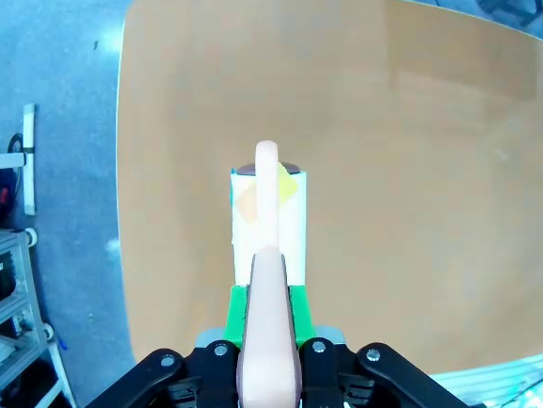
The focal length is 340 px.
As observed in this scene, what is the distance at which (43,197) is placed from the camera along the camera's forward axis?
1.30 m

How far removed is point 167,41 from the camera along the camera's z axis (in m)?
0.43

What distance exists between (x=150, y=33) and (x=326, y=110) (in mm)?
274

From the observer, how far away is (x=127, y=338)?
4.561ft

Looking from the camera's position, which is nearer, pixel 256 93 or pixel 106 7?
pixel 256 93

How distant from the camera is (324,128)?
17.50 inches

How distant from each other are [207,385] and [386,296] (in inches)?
17.02

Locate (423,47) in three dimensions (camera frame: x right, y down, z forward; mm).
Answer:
(220, -227, 426)

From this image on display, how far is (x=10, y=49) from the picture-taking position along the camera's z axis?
1211mm

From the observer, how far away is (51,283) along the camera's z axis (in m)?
1.36

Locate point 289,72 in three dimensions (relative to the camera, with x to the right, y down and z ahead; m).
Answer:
(0.024, -0.176, 0.435)

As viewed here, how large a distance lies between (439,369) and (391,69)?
49.0 centimetres

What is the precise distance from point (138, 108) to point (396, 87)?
0.36 metres

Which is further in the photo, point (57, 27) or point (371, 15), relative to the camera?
point (57, 27)

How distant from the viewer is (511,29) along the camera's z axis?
41.4 centimetres

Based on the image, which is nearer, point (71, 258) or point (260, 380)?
point (260, 380)

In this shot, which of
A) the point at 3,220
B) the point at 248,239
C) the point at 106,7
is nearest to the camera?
the point at 248,239

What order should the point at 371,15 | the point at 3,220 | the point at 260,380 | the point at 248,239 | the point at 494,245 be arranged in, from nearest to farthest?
the point at 260,380
the point at 248,239
the point at 371,15
the point at 494,245
the point at 3,220

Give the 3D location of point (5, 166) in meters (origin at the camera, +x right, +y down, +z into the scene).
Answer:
(-1.142, -0.173, 1.148)

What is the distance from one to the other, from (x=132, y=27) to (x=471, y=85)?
50.7cm

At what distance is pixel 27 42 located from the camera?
1209 millimetres

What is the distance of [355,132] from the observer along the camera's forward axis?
0.45m

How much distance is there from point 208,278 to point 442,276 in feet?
1.15
